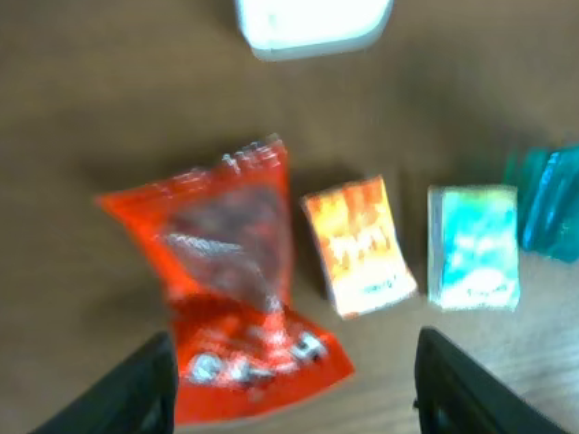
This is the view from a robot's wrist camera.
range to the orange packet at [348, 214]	26.2 cm
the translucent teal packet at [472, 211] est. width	5.3 cm
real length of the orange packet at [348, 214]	7.4 cm
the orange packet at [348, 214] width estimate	4.6 cm
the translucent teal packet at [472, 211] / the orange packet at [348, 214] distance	7.8 cm
